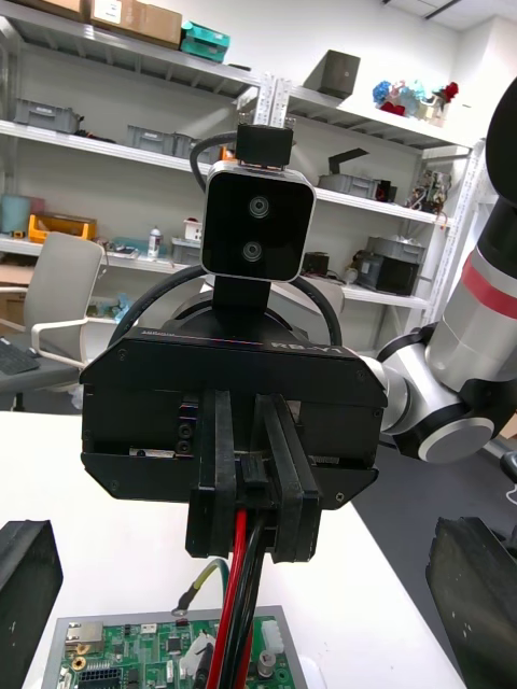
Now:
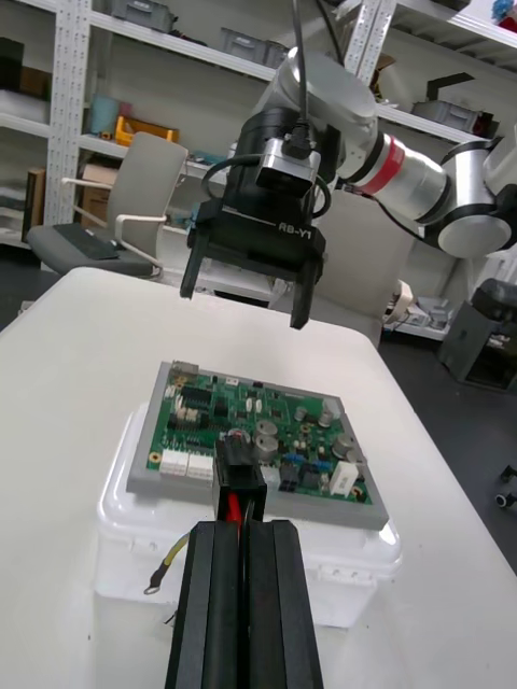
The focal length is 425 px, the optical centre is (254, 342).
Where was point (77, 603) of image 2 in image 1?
out of view
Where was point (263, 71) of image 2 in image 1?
[173, 161]
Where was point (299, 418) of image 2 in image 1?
hidden
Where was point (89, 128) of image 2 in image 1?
[1, 228]
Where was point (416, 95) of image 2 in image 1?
[320, 169]
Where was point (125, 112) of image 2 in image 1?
[37, 209]
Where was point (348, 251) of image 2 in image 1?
hidden
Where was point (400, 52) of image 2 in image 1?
[299, 133]
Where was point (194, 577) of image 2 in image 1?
on the gripper
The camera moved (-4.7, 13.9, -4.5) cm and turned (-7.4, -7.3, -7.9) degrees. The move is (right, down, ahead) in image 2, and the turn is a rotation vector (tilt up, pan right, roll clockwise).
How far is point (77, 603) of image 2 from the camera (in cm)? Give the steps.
In image 1: out of view, so can't triangulate
Depth ≈ 34.5 cm
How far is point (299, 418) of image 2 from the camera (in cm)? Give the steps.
In image 1: hidden, so can't triangulate
Depth ≈ 39.8 cm
